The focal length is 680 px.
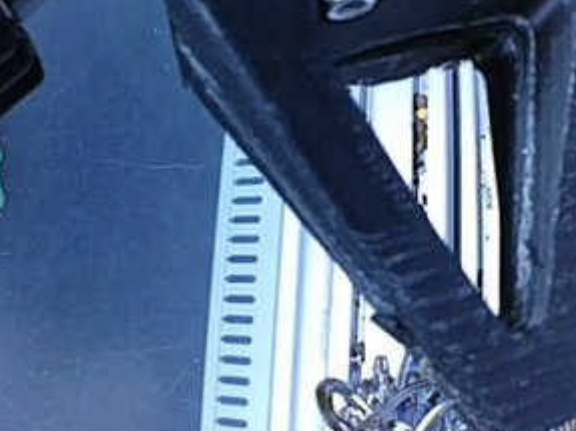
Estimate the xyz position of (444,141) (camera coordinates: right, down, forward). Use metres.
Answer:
(0.081, -0.038, 0.346)

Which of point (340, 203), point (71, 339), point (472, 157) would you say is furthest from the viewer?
point (71, 339)

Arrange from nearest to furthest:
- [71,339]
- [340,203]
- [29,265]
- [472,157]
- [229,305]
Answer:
[340,203] → [472,157] → [229,305] → [71,339] → [29,265]

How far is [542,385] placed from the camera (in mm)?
85

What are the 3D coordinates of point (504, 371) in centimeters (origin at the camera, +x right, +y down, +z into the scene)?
(2.8, 2.1, 8.4)

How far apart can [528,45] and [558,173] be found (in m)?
0.020

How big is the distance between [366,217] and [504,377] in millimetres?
29

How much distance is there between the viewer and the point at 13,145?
18.09 inches

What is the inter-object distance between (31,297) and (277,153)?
38.1cm

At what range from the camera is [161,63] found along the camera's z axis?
424mm

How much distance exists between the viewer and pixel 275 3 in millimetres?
74

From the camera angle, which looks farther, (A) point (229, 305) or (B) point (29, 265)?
(B) point (29, 265)

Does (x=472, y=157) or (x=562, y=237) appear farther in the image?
(x=472, y=157)

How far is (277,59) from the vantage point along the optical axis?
0.247 feet

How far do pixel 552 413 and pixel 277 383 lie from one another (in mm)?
269

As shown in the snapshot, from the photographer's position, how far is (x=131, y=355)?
1.251ft

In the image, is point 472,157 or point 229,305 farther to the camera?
point 229,305

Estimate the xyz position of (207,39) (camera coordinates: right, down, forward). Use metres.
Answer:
(-0.009, -0.020, 0.075)

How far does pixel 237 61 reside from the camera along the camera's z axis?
0.247 feet

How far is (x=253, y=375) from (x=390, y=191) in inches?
11.26

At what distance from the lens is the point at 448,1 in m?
0.084

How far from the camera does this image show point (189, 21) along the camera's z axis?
7.6cm

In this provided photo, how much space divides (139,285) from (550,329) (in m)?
0.329
